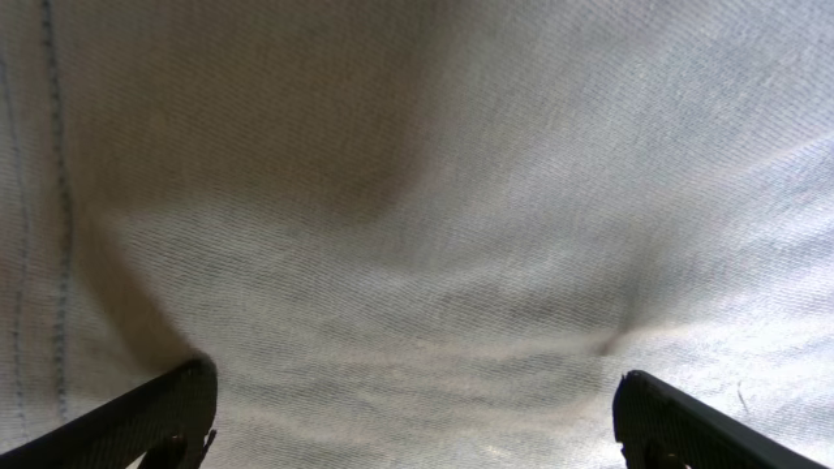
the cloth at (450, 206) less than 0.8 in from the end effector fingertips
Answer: nope
